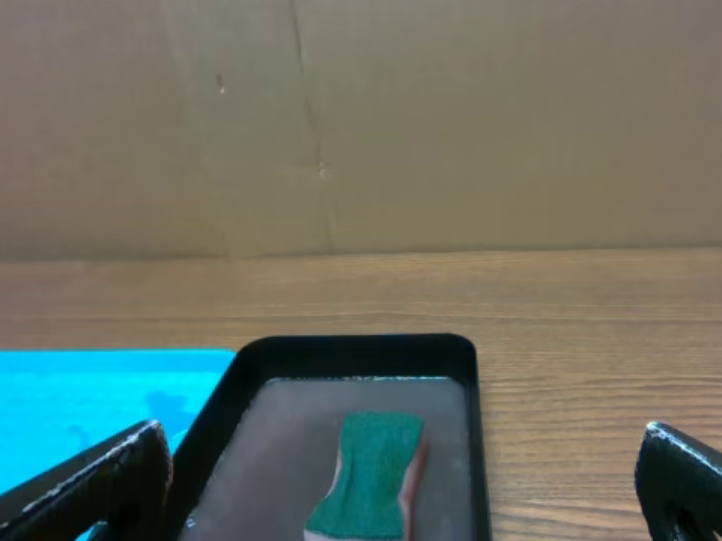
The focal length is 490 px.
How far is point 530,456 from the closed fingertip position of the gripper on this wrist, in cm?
26.0

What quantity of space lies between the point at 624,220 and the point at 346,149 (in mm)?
343

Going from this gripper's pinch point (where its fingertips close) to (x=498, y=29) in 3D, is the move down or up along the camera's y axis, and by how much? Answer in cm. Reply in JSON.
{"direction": "up", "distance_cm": 28.3}

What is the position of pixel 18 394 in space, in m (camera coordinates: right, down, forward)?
(-0.295, 0.108, 0.445)

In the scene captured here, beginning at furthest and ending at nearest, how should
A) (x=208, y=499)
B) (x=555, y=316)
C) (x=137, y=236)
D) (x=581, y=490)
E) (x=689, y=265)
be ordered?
(x=137, y=236) > (x=689, y=265) > (x=555, y=316) > (x=208, y=499) > (x=581, y=490)

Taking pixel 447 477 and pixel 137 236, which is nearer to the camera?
pixel 447 477

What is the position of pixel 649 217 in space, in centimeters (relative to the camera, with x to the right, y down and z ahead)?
(34.1, -6.3, 55.1)

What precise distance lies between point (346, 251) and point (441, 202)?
0.471 feet

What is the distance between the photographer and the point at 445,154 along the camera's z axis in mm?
562

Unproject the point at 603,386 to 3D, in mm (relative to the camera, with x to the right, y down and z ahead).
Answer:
(188, 90, 363)

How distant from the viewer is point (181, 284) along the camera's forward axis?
623mm

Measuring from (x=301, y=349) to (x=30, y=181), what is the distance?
531 mm

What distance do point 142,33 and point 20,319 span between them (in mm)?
353

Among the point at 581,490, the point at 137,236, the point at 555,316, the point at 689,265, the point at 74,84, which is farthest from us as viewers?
the point at 137,236

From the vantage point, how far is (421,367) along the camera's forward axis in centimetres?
39.3

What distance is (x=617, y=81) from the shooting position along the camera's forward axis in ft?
1.604

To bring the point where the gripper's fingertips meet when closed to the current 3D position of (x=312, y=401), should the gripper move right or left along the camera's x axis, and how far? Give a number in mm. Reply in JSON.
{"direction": "left", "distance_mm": 45}

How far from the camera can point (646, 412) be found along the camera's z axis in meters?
0.334

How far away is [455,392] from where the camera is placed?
375mm

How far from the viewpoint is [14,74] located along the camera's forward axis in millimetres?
624

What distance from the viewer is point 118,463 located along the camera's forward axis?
0.270ft

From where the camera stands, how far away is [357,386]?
15.67 inches

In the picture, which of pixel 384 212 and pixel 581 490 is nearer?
pixel 581 490

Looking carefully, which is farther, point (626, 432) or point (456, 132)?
point (456, 132)

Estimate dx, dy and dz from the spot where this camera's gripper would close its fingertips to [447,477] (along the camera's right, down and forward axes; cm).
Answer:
(4.8, 9.7, 21.2)

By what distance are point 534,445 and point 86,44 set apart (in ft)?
2.079

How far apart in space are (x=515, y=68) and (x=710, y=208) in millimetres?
282
